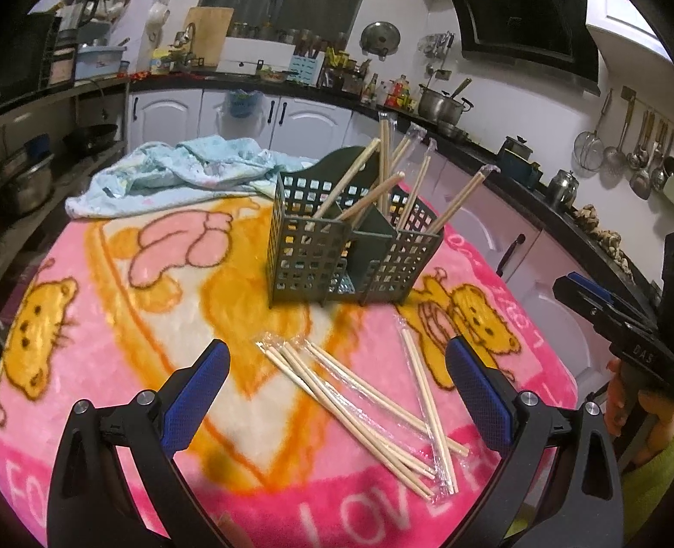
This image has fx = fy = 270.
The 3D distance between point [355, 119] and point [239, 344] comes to 1.400 metres.
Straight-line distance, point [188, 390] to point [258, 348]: 0.165 metres.
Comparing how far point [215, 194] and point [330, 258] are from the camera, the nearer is point [330, 258].
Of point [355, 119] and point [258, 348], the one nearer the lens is point [258, 348].
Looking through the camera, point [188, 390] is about 0.073 metres away.
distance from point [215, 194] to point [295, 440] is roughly 0.388 metres
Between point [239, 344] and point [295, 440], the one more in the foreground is point [295, 440].
